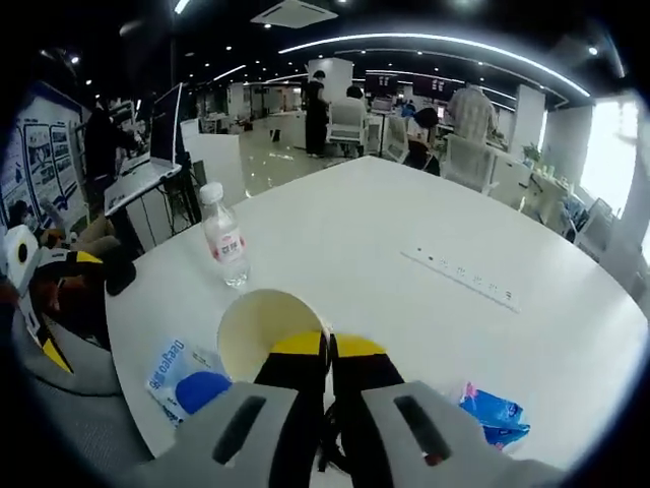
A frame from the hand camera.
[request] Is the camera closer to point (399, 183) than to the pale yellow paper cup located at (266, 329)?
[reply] nope
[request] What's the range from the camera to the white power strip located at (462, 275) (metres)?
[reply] 0.371
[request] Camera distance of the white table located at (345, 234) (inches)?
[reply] 18.6
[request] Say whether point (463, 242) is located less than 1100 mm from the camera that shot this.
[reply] yep
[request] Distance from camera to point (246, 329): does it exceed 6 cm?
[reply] yep
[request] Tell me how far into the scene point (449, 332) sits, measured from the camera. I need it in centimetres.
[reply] 27.2
